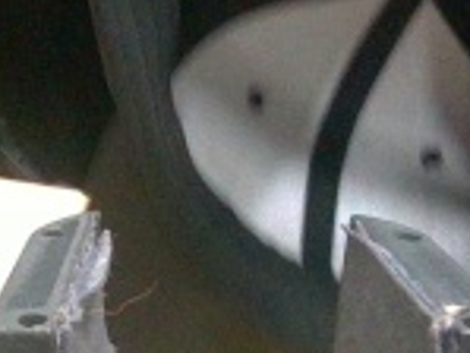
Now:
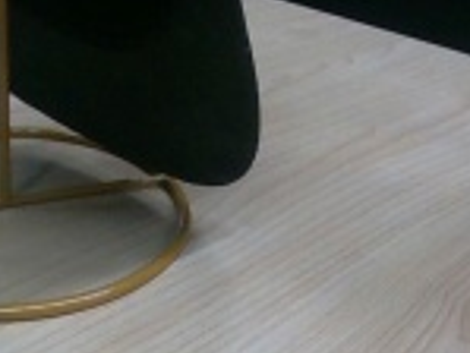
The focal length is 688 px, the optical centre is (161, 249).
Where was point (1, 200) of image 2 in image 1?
out of view
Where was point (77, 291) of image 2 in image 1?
out of view
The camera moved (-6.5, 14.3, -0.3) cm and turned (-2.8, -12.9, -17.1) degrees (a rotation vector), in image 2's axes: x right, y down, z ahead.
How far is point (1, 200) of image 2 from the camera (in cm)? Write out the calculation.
Same point in image 1: out of view, so can't triangulate
Depth by eye ≈ 29.7 cm
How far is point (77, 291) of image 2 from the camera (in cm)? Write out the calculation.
Same point in image 1: out of view, so can't triangulate
Depth by eye ≈ 25.3 cm
